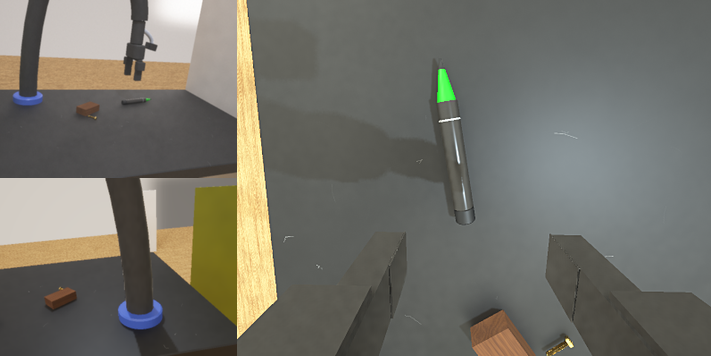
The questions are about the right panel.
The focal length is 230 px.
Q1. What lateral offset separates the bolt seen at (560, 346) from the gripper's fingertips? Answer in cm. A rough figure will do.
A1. right 9

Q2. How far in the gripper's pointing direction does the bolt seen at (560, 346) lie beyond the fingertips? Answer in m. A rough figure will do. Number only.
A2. 0.09

